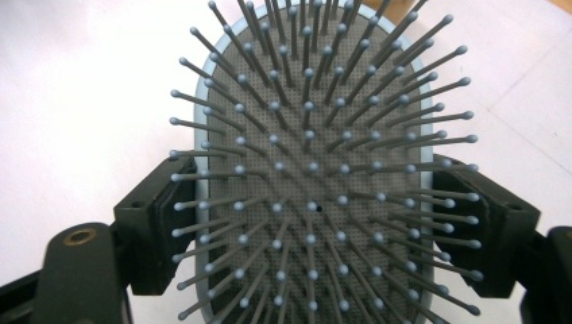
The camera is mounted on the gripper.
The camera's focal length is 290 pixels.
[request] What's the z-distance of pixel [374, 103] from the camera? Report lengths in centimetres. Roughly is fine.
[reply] 7 centimetres
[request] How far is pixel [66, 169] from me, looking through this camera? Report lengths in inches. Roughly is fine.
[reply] 7 inches
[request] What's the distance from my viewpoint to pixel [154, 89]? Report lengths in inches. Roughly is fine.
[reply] 8 inches
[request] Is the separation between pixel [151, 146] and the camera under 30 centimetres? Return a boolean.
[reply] true
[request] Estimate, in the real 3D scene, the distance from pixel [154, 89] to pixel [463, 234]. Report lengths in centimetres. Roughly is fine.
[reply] 20 centimetres
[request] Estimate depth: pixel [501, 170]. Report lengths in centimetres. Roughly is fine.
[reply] 19 centimetres
